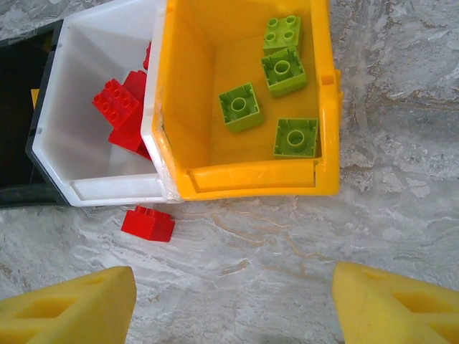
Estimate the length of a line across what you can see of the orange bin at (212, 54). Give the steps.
True size ≈ 12.3 cm
Edge pixels: (155, 99), (341, 99)
Apparent size = 341 - 155 = 186 px
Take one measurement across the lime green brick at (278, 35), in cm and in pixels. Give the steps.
True size ≈ 3.2 cm
Edge pixels: (265, 36), (302, 34)
Apparent size = sqrt((302 - 265)^2 + (36 - 34)^2) = 37 px
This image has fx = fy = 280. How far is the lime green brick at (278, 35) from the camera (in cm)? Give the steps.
Distance = focal length * true size / apparent size = 280 * 3.2 / 37 = 24.2 cm
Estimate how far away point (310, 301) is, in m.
0.202
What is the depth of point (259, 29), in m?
0.270
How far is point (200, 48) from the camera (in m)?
0.256
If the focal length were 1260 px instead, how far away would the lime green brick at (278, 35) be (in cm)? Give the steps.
Distance = focal length * true size / apparent size = 1260 * 3.2 / 37 = 109.0 cm
